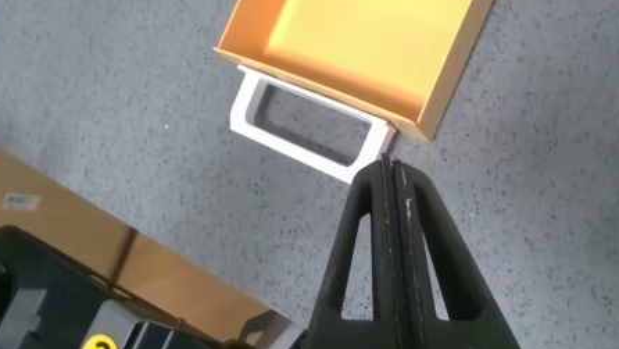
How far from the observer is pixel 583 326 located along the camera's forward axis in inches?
11.72

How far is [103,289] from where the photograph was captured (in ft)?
1.724

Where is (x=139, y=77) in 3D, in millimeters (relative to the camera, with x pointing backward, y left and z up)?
(-522, 185, 106)

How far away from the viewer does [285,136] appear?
0.430m

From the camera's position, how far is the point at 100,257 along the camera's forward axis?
1.289 metres

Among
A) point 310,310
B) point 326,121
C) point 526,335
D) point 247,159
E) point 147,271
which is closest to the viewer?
point 526,335

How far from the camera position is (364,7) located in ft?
1.378

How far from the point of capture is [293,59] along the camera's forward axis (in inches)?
17.43

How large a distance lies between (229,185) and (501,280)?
0.261 m

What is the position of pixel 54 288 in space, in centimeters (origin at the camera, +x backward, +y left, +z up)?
(-54.6, 29.5, -13.3)

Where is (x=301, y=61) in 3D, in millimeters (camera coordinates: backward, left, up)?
(-438, 6, 106)

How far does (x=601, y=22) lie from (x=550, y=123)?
8.7 centimetres

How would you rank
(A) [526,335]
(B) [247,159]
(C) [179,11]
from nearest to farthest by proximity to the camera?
(A) [526,335]
(B) [247,159]
(C) [179,11]

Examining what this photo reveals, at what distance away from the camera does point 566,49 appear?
0.338 m

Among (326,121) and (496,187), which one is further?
(326,121)

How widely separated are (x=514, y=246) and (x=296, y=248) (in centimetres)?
18.4

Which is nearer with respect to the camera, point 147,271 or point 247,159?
point 247,159

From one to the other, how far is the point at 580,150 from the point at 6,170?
1127 mm

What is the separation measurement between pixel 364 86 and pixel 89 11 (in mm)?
373

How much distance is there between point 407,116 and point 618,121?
161mm

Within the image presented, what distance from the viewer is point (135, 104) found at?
51.7 cm

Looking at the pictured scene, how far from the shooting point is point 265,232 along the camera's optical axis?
42.0 cm
